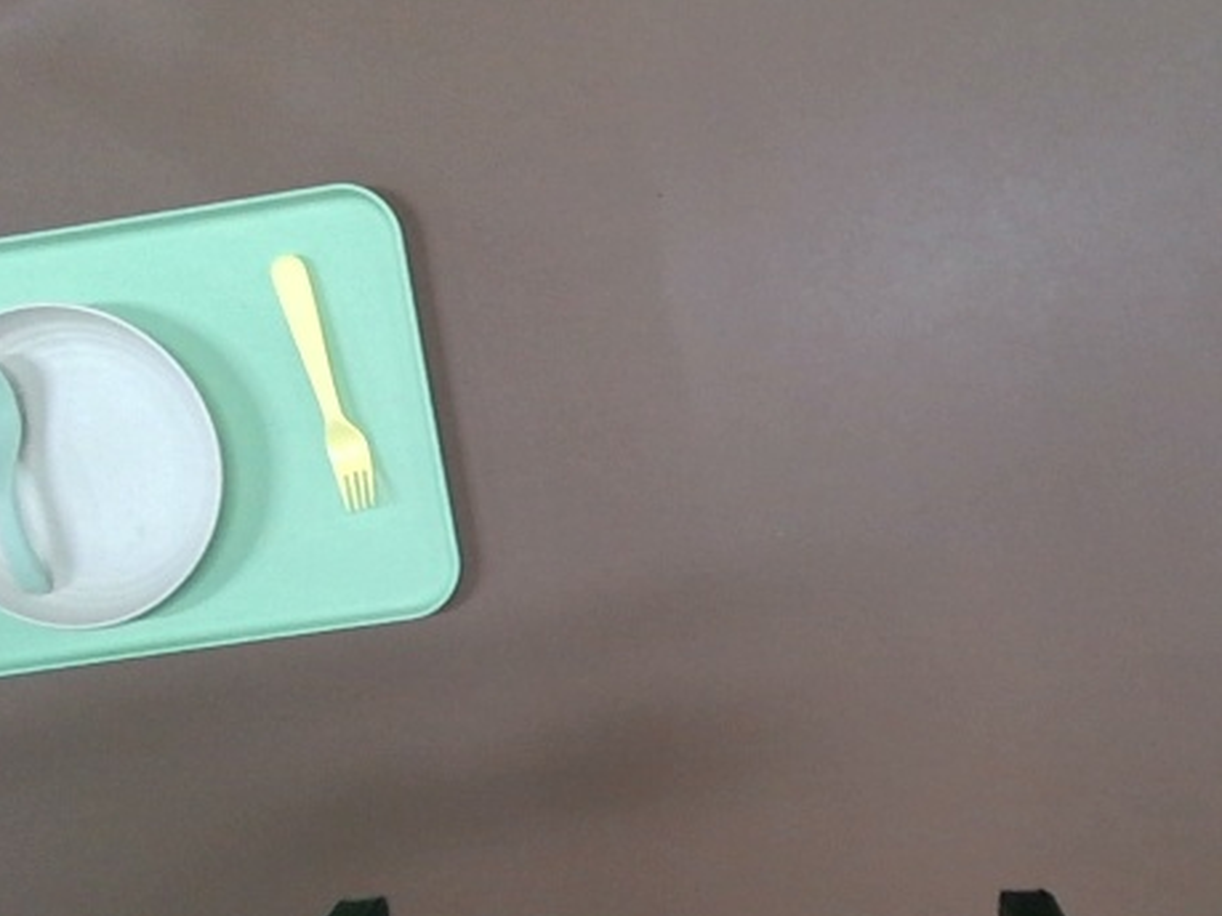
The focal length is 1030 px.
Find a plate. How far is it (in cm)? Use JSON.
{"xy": [121, 464], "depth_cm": 63.8}
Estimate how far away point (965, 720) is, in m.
0.64
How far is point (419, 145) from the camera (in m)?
0.61
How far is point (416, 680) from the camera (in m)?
0.65
